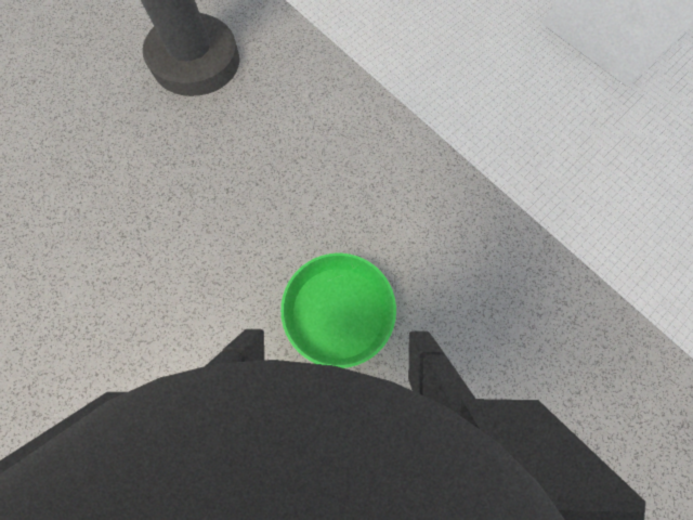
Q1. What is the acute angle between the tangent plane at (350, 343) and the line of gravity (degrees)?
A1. 90

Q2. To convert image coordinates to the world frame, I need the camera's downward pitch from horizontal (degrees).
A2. 73

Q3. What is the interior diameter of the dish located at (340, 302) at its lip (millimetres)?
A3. 83

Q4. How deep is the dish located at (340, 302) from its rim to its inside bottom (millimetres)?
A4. 23

